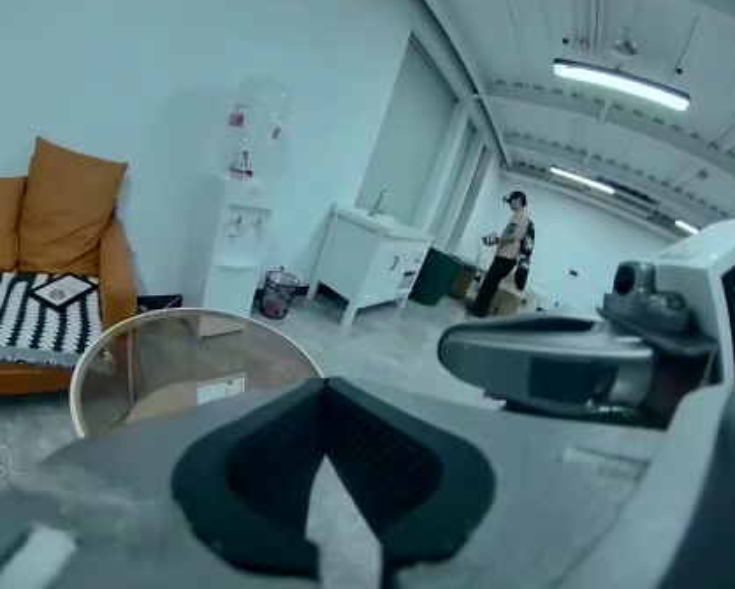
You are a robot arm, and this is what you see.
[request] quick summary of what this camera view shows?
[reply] A wrist or gripper camera view of a room with a dark gripper up front, an orange sofa, a round glass-topped table, a water dispenser, a sink cabinet and a person standing at the back.
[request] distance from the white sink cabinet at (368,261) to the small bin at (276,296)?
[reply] About 0.64 metres.
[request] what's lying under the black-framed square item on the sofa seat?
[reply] A black and white patterned throw is under it.
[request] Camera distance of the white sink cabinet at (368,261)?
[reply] About 1.75 metres.
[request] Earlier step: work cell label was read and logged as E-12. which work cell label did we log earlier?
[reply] The logged work cell label was E-12.
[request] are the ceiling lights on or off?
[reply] switched on
